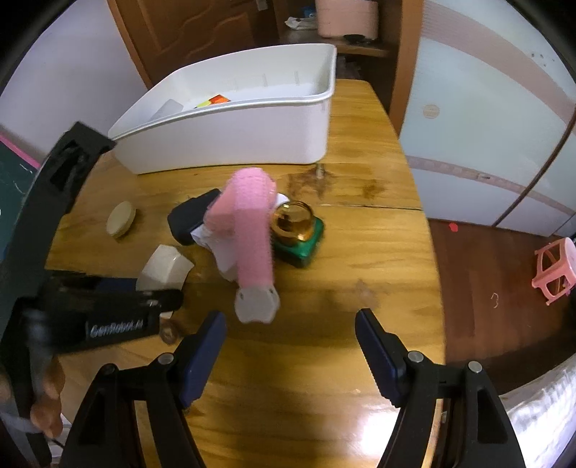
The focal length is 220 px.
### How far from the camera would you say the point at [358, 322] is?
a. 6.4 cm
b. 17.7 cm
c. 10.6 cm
c. 10.6 cm

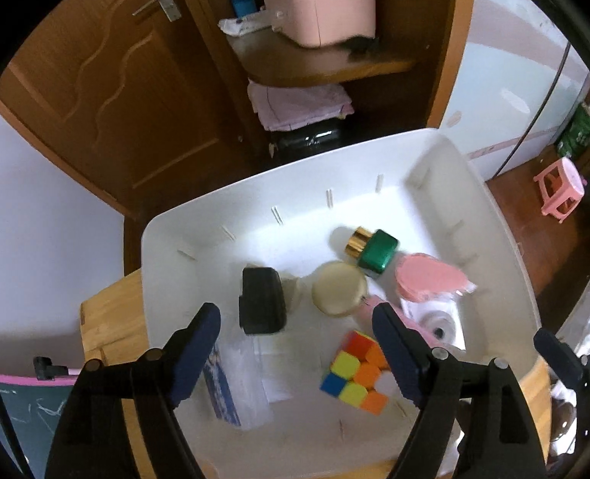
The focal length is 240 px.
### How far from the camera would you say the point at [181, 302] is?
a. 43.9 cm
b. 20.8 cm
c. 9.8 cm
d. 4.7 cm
b. 20.8 cm

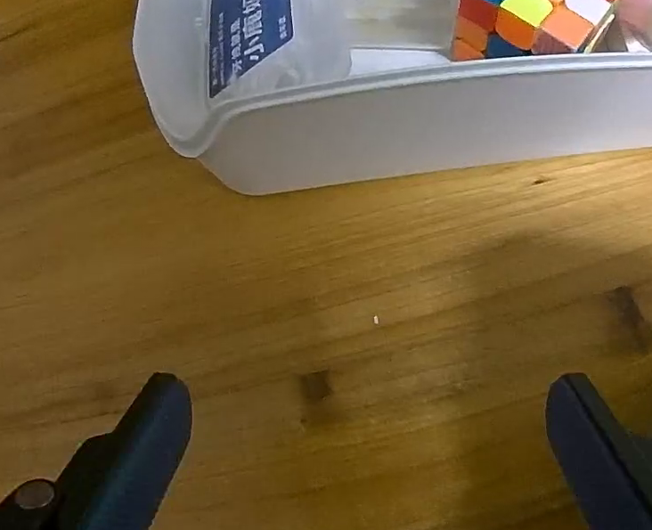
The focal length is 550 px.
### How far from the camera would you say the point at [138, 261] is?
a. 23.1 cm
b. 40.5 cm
a. 23.1 cm

